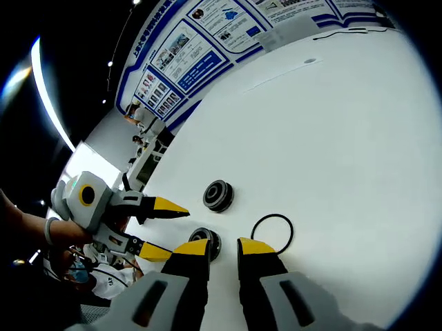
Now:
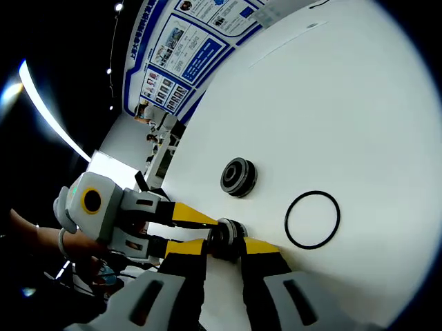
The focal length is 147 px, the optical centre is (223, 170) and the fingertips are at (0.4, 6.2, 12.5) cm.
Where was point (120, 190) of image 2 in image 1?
[110, 190]
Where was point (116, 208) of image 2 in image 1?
[105, 204]
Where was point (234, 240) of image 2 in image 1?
[210, 245]
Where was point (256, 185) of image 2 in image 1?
[232, 203]
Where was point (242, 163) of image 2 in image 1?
[222, 185]
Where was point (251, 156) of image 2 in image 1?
[230, 179]
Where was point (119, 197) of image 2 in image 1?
[108, 195]
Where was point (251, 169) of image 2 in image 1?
[229, 190]
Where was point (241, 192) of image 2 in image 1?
[219, 208]
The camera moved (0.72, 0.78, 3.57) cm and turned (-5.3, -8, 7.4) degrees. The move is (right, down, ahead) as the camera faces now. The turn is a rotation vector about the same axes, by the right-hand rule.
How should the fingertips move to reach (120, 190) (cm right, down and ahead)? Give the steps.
Same point in image 1: (110, 190)
Lens distortion: too large to triangulate
Depth ≈ 15.1 cm
Right of the camera ≈ -13.1 cm
Down from the camera ≈ 2.5 cm
From the fingertips = (right, down, depth) - fingertips = (-13.1, 2.5, 15.1) - (0.4, 6.2, 12.5) = (-13.5, -3.7, 2.6) cm
If I closed now, would that point be between the fingertips? no
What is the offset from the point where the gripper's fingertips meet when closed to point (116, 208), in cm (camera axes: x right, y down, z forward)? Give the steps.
Same point in image 1: (105, 204)
Lens distortion: too large to triangulate
Depth ≈ 13.9 cm
Right of the camera ≈ -13.1 cm
Down from the camera ≈ 4.6 cm
From the fingertips = (right, down, depth) - fingertips = (-13.1, 4.6, 13.9) - (0.4, 6.2, 12.5) = (-13.5, -1.6, 1.4) cm
If I closed now, would that point be between the fingertips? no
